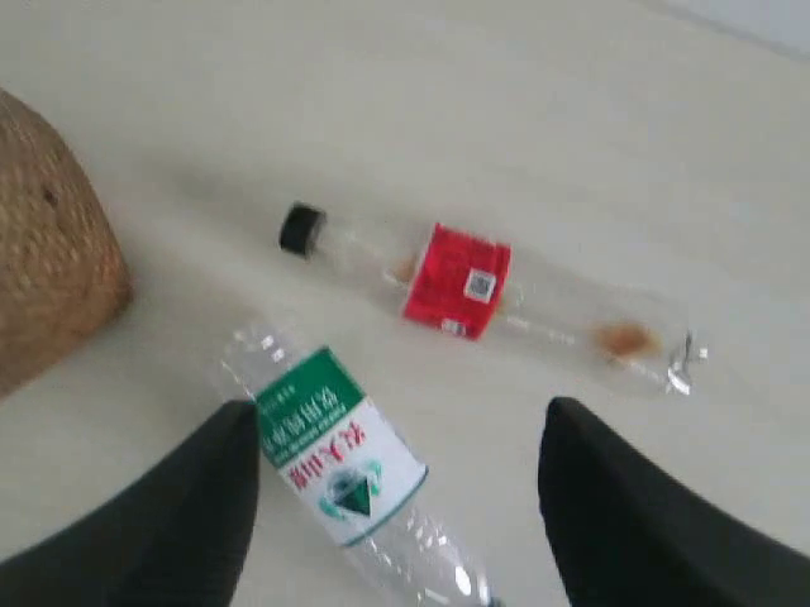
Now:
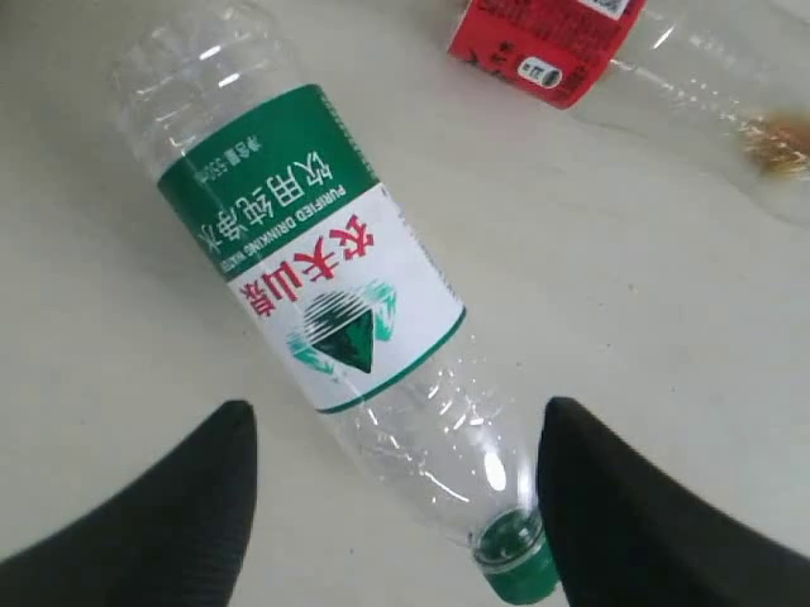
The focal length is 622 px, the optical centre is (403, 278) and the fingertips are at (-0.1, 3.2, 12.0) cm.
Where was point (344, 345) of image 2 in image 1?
[352, 501]
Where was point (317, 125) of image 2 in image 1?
[327, 372]
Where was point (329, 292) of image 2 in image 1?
[341, 469]
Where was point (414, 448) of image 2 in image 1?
[403, 563]
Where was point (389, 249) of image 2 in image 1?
[374, 438]
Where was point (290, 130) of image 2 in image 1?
[312, 377]
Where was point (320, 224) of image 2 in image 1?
[332, 428]
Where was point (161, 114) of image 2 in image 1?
[239, 377]
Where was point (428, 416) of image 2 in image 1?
[409, 541]
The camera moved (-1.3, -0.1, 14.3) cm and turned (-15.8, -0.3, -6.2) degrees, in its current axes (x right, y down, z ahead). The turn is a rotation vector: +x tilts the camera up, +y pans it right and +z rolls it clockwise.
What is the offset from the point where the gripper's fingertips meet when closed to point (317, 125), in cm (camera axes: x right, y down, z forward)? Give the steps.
In image 1: (327, 372)
Lens distortion: small
Without the rotation = (327, 372) rotated by (15.8, 0.3, 6.2) degrees = (330, 191)
Shift in y = 191 - 125 = 66 px
Pixels from centre = 191 - 278 = -87 px
Depth = (focal length * move down - pixels from centre * move ahead) / shift = (622 * (-0.1) - (-87) * 14.3) / 66 = (-62.2 - (-1244.1)) / 66 = 1181.9 / 66 = 17.9 cm
Right of the camera = (x - centre x) * depth / focal length = (317 - 403) * 17.9 / 622 = -2.5 cm
Down from the camera = (y - centre y) * depth / focal length = (125 - 278) * 17.9 / 622 = -4.4 cm
From the fingertips = (right, down, depth) - fingertips = (-2.5, -4.4, 17.9) - (-0.1, 3.2, 12.0) = (-2.4, -7.6, 5.9) cm
Is that point where the fingertips would close? no
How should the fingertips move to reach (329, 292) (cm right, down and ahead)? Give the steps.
In image 1: (341, 469)
Lens distortion: small
Without the rotation = (341, 469) rotated by (15.8, 0.3, 6.2) degrees = (337, 285)
Shift in x = 337 - 329 = 8 px, too small to triangulate
Depth by eye: about 18.2 cm
Right of the camera = (x - centre x) * depth / focal length = (329 - 403) * 18.2 / 622 = -2.2 cm
Down from the camera = (y - centre y) * depth / focal length = (292 - 278) * 18.2 / 622 = 0.4 cm
From the fingertips = (right, down, depth) - fingertips = (-2.2, 0.4, 18.2) - (-0.1, 3.2, 12.0) = (-2.1, -2.8, 6.2) cm
Is that point where the fingertips would close? no
